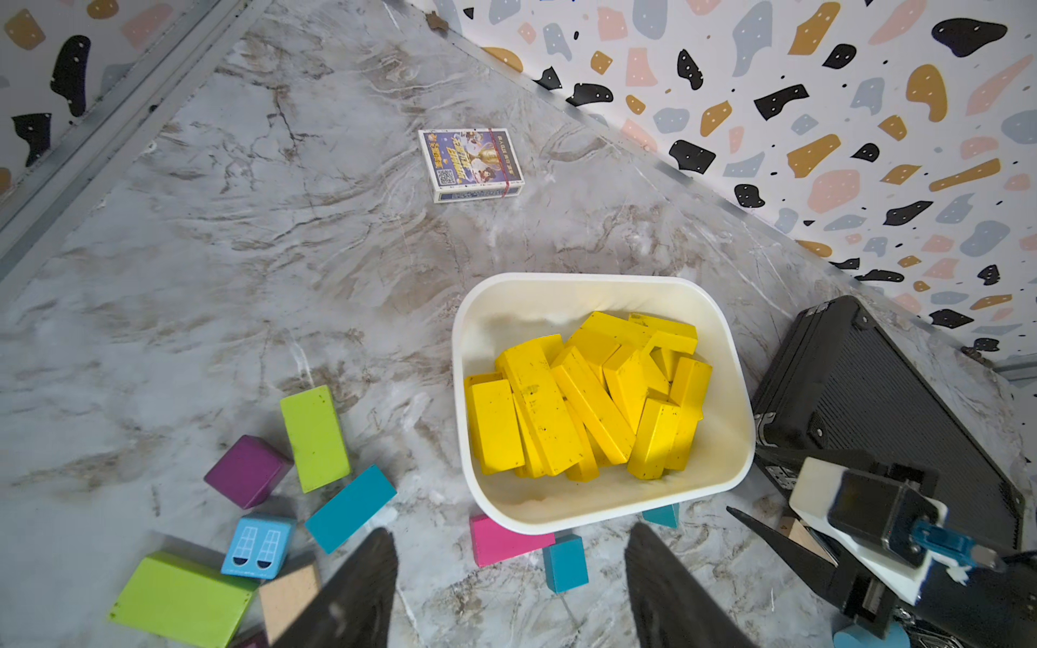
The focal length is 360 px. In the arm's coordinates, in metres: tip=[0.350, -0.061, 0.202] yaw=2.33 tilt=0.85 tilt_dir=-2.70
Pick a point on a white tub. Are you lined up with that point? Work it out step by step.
White tub: pixel (595, 279)
Where the gripper would land if it went straight down: (424, 497)
Offset right in the image ~ 0.111 m
Offset up in the image ~ 0.147 m
Image right, in the arm's axes = (cos(yaw), sin(yaw)) = (cos(2.33), sin(2.33)) = (-0.688, 0.725)
Image up, in the arm's axes = (-sin(yaw), cos(yaw)) = (-0.725, -0.688)
Move = offset right * image right + offset up * image up = 0.111 * (-0.688, 0.725) + 0.147 * (-0.725, -0.688) = (-0.183, -0.021) m
Target = tip + move = (0.350, -0.061) + (-0.183, -0.021) = (0.167, -0.082) m
Distance to move = sqrt((-0.183)**2 + (-0.021)**2) = 0.184 m
Lined up (within 0.02 m)? 0.184 >= 0.02, so no
